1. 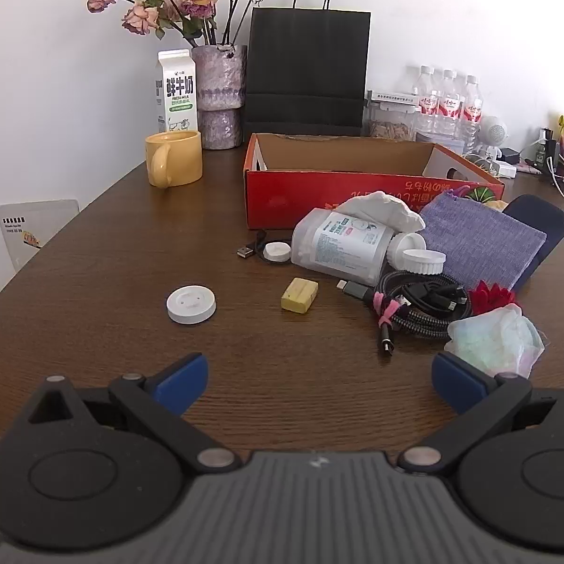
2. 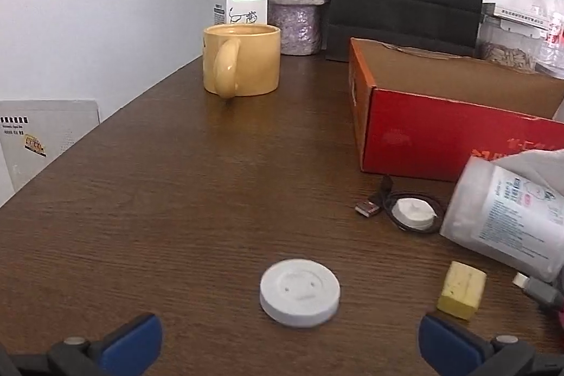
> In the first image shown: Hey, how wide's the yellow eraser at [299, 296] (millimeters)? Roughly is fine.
25
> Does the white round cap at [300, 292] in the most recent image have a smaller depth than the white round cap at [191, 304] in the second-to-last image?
yes
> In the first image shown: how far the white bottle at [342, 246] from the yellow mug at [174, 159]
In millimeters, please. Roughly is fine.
347
